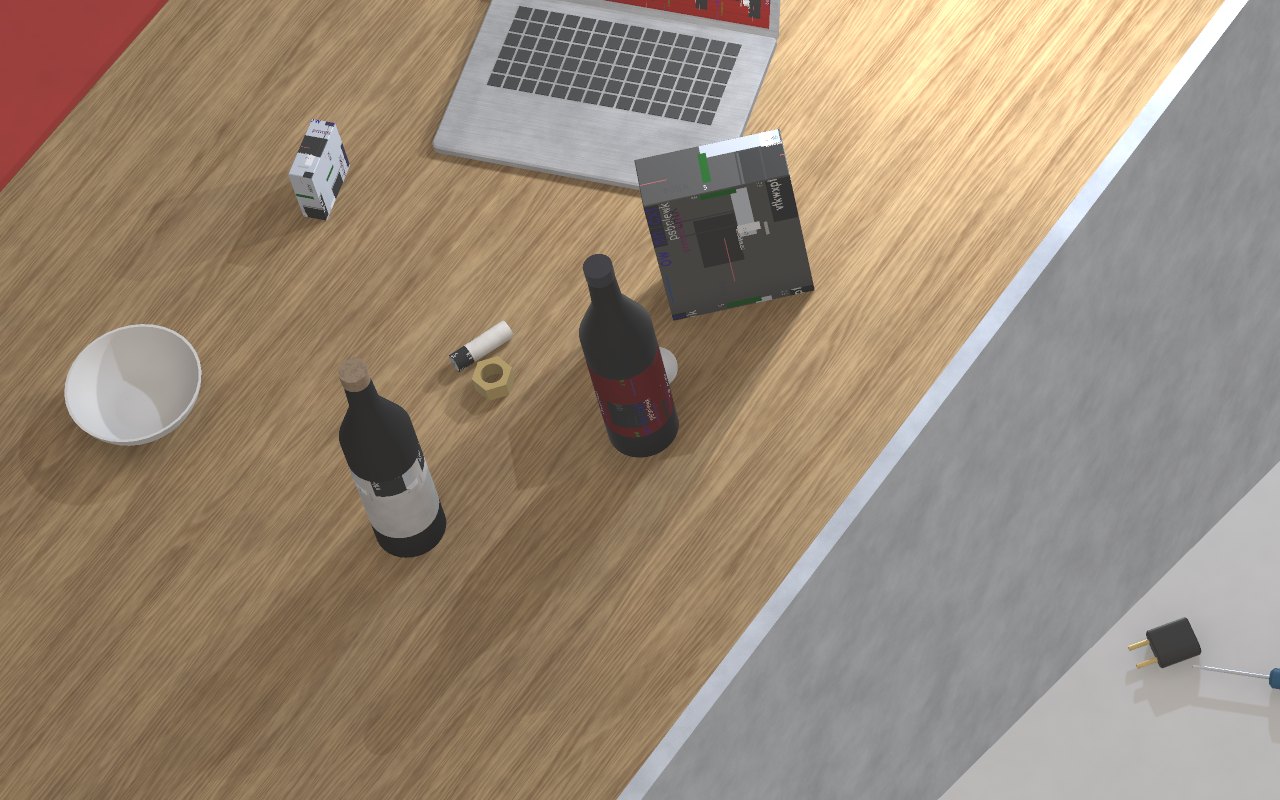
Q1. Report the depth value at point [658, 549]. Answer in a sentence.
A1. The distance between the lens and point [658, 549] is 4.94 m.

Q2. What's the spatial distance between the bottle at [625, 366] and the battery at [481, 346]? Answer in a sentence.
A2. The direct distance between the bottle at [625, 366] and the battery at [481, 346] works out to 0.28 m.

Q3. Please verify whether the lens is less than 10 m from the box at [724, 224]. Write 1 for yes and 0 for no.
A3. 1

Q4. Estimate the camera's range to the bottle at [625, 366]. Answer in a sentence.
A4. From the viewpoint of this photo, the bottle at [625, 366] is 4.86 m away.

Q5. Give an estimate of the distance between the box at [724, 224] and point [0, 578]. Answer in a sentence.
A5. Going straight from the box at [724, 224] to point [0, 578] covers 0.85 m.

